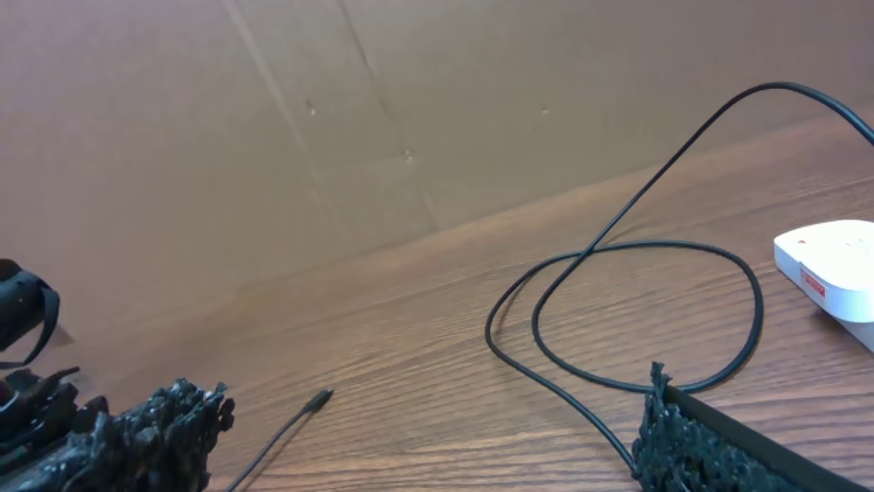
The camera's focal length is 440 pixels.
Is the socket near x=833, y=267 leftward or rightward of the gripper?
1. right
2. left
1. right
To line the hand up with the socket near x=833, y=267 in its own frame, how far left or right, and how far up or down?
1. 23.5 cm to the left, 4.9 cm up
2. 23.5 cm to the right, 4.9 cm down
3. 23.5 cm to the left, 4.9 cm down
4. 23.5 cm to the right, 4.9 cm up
2. 23.5 cm to the right, 4.9 cm down
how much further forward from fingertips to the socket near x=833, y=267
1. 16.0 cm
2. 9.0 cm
1. 16.0 cm
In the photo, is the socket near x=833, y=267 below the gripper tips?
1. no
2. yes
1. no
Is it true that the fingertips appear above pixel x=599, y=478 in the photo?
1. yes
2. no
1. yes
